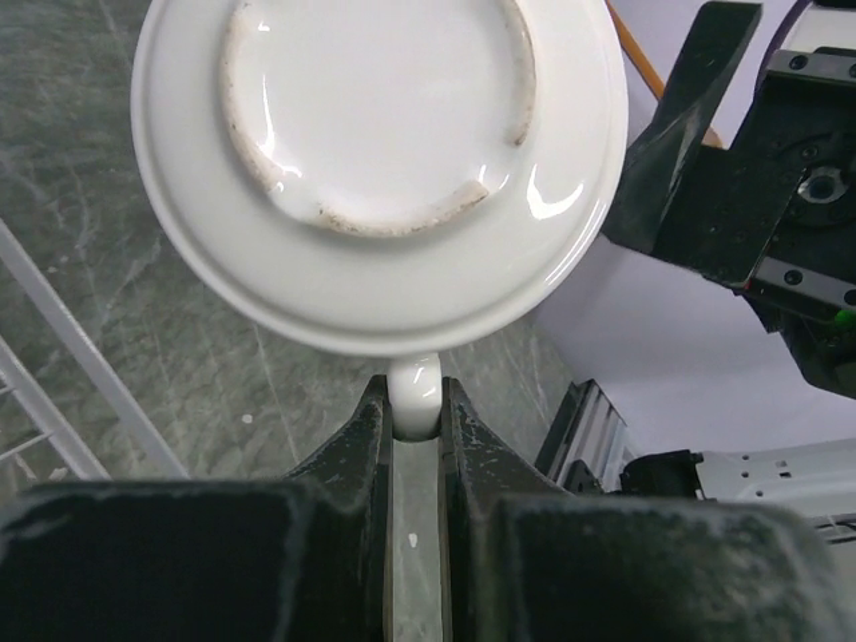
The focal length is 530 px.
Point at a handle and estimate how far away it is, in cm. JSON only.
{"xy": [415, 377], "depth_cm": 12.1}
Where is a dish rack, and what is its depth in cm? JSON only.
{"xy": [51, 442], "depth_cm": 26.4}
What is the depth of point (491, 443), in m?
0.096
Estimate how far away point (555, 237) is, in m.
0.107
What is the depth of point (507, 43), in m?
0.098
